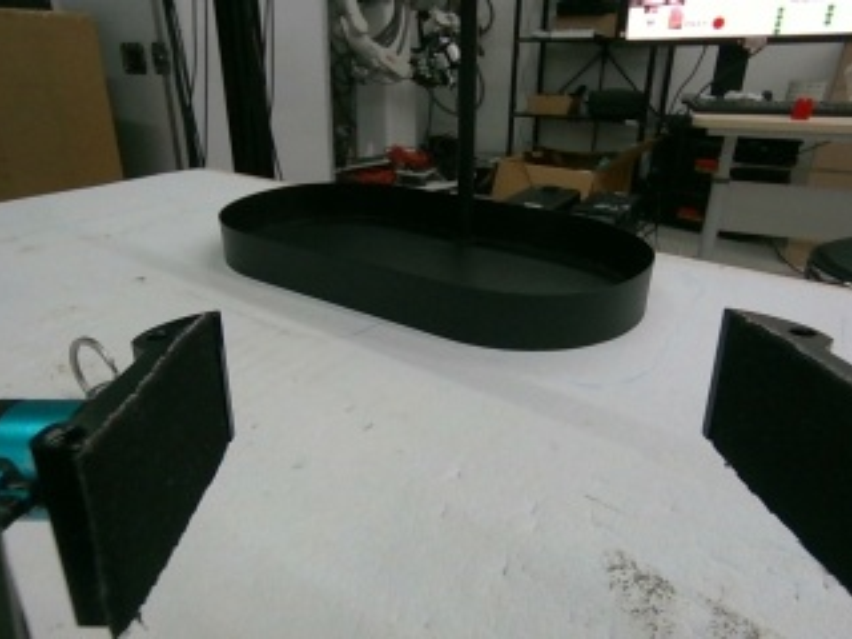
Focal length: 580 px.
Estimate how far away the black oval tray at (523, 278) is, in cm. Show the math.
Physical size ≈ 25.2 cm
Opposite edges: (222, 229), (645, 299)
Size in the image = √((645 − 222)² + (299 − 229)²) = 429 px
Distance = focal length × physical size ÷ size in the image = 580 × 25.2 ÷ 429 = 34.1 cm
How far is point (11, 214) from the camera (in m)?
0.52
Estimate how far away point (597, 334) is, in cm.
27.9
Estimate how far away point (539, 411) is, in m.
0.23
